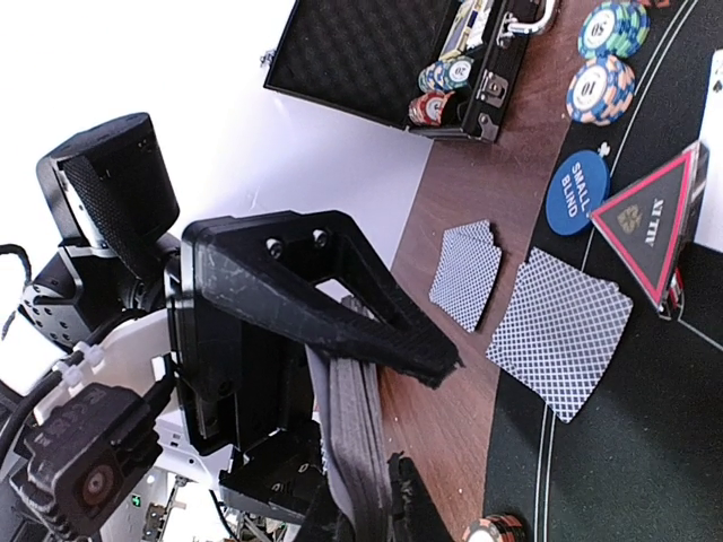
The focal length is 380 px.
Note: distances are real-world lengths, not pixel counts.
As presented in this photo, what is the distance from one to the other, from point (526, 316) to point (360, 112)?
38.0cm

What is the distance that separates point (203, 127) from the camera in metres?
0.497

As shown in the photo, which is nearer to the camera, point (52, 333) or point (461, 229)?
point (52, 333)

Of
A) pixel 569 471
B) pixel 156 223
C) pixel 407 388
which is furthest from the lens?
pixel 407 388

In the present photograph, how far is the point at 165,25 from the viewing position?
44.1 centimetres

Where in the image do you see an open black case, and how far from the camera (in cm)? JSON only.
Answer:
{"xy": [373, 45], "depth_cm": 46.3}

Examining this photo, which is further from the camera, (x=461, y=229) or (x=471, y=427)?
(x=461, y=229)

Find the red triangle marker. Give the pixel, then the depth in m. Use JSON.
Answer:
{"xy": [655, 220], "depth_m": 0.119}

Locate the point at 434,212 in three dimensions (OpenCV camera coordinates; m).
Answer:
(0.073, -0.060, 0.410)

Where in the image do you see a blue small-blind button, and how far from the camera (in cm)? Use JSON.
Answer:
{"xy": [576, 192], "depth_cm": 18.1}

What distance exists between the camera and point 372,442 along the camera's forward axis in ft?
0.239

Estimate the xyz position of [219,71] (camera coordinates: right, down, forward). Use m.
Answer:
(-0.213, -0.284, 0.477)

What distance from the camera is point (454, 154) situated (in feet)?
1.277

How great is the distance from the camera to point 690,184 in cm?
10.4

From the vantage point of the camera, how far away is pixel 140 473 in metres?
0.105

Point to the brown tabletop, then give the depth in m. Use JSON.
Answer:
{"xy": [452, 192], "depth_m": 0.373}

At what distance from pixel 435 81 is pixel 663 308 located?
0.371 metres

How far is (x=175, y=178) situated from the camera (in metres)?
0.510

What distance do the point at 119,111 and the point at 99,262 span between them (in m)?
0.426

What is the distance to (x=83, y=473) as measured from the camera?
7.8cm

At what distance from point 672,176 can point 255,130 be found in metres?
0.510
